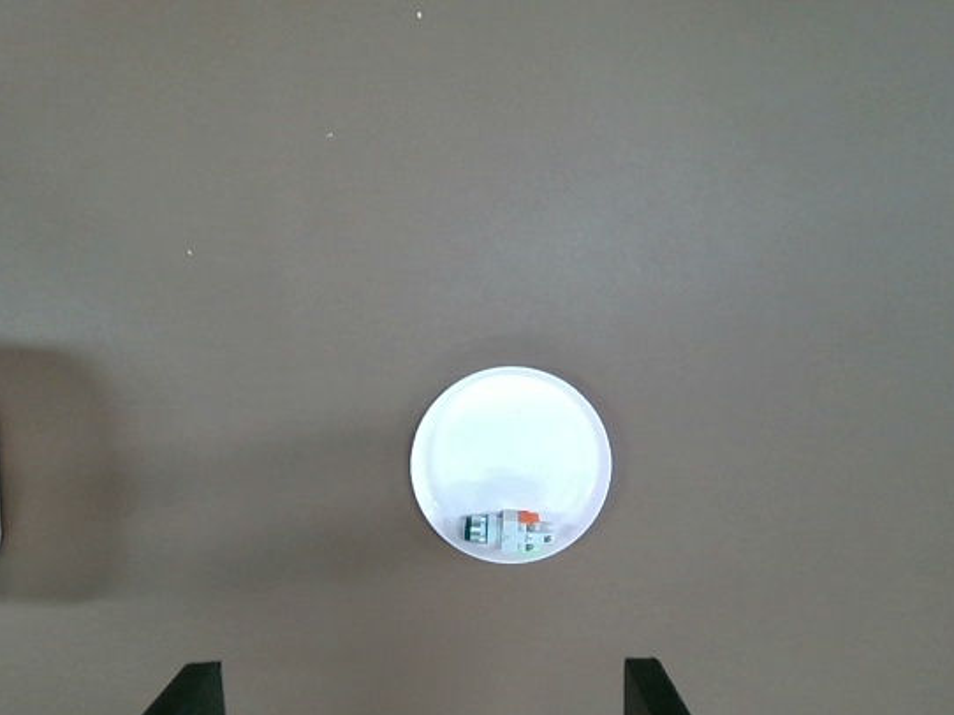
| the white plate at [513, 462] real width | 186 mm |
